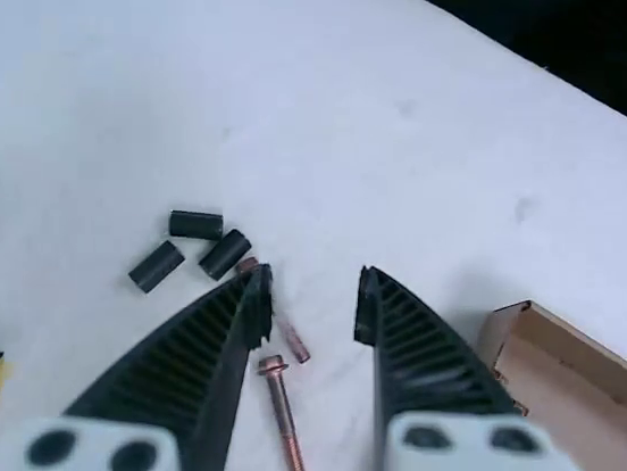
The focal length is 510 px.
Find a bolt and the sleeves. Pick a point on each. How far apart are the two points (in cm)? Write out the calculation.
Bolt: at (282, 415), depth ≈ 31.2 cm
Sleeves: at (195, 224), depth ≈ 33.4 cm
Gap in the image plane ≈ 12.8 cm
Depth gap = 33.4 - 31.2 = 2.2 cm
Straight-line distance = √(gap in the image plane² + depth gap²) = √(12.8² + 2.2²) = 13.0 cm
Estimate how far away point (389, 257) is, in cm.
35.6
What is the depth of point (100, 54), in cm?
37.8
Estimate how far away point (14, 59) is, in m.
0.371
